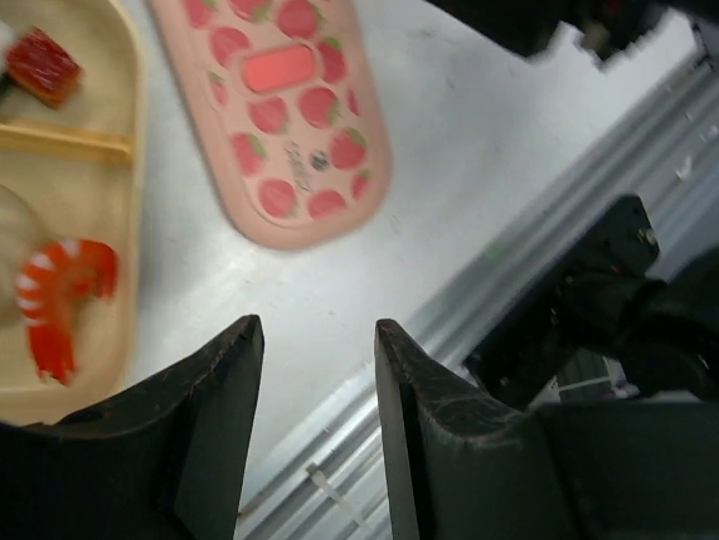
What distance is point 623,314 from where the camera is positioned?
1.075ft

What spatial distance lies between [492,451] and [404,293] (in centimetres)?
28.0

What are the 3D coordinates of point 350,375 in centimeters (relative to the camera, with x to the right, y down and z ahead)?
(-0.6, 6.7, 31.4)

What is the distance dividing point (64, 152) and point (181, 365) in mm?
162

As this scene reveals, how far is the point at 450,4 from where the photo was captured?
0.192 m

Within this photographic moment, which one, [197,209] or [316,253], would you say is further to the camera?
[316,253]

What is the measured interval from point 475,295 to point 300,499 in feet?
0.592

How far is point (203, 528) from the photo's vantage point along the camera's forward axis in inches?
3.40

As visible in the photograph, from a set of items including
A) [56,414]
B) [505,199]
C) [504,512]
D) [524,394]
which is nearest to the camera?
[504,512]

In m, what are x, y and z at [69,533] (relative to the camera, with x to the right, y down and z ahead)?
(-0.030, 0.028, 0.049)

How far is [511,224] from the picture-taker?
1.169 ft

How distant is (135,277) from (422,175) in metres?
0.185

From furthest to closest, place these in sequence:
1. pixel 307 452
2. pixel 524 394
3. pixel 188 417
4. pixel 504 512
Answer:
1. pixel 524 394
2. pixel 307 452
3. pixel 188 417
4. pixel 504 512

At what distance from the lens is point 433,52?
305 mm

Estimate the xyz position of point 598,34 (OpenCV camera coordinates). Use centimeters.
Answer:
(8.1, -8.0, 17.1)

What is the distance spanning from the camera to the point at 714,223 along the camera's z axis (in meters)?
0.468

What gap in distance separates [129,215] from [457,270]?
21.1cm

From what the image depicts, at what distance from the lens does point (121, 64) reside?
0.225 metres

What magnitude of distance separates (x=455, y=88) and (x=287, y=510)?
28.9cm

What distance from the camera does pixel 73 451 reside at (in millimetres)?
44

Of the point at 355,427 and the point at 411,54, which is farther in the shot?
the point at 355,427

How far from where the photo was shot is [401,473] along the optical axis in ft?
0.295
